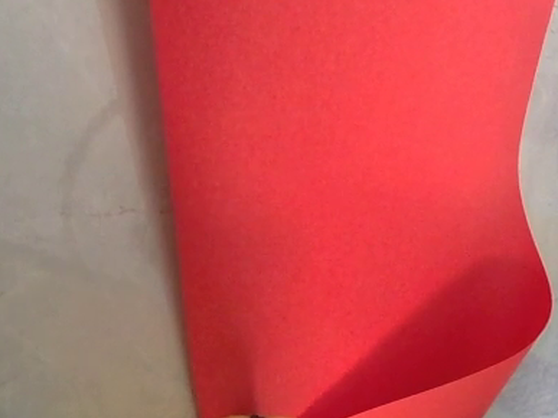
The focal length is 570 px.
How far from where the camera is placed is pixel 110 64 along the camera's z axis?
2.49 inches

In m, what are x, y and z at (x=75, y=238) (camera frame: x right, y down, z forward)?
(-0.024, 0.003, 0.065)

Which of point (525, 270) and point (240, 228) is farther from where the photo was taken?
point (525, 270)

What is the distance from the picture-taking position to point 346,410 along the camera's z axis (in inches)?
4.26

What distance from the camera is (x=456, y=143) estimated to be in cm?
11.5

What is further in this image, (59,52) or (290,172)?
(290,172)

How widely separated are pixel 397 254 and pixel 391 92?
1.21 inches

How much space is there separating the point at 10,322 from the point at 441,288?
89mm

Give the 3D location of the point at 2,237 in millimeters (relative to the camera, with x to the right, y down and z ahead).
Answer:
(-30, 3, 59)

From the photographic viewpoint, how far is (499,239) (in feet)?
0.450

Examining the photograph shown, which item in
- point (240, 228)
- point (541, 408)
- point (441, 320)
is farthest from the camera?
point (541, 408)

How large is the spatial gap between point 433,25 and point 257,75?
0.040m

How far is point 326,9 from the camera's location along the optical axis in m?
0.083

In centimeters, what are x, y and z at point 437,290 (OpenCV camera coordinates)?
(3.4, 1.8, 12.2)

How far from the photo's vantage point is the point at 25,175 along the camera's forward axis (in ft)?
0.195

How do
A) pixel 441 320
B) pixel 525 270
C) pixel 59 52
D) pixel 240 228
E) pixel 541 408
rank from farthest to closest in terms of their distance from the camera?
pixel 541 408, pixel 525 270, pixel 441 320, pixel 240 228, pixel 59 52

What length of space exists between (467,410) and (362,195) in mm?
81

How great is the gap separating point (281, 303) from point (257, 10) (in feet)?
0.144

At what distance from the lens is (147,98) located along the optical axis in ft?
0.221

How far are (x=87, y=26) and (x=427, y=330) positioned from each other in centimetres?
9.3

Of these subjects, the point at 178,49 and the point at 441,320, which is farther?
the point at 441,320

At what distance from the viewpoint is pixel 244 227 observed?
0.081 meters

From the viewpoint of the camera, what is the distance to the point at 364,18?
88 mm
